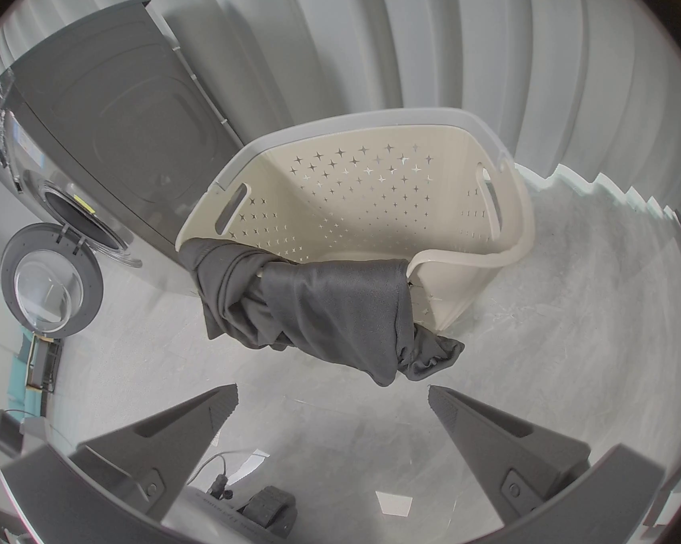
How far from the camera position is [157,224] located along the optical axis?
33.0cm

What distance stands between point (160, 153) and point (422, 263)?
20.82 inches

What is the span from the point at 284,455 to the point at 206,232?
1.595ft

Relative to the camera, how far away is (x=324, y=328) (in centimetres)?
20.9

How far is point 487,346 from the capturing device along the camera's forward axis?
37.0 cm

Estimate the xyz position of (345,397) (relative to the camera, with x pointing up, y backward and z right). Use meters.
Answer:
(-0.266, -0.396, 0.013)

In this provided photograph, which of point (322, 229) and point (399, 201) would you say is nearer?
point (399, 201)

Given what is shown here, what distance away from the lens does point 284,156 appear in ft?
1.13

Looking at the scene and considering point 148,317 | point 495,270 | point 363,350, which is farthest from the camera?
point 148,317

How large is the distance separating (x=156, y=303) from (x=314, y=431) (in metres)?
0.91

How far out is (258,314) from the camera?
0.22m

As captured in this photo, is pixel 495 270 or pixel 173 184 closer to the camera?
pixel 495 270

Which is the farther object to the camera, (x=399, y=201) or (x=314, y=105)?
(x=314, y=105)

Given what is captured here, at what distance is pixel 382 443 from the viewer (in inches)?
12.99

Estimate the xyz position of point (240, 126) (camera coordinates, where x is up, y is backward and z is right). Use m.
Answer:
(0.494, -0.562, -0.325)

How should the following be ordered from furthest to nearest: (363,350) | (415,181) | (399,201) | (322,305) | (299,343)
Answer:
(399,201) > (415,181) > (299,343) > (363,350) > (322,305)

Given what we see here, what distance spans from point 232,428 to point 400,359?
0.48 m

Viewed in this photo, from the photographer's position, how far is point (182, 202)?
381 mm

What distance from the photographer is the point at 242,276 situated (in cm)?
19.0

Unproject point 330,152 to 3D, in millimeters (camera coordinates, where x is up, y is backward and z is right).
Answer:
(205, -326, -15)

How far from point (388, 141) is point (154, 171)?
454mm

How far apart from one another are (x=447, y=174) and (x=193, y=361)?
0.82m

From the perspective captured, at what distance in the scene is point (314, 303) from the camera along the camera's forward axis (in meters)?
0.19
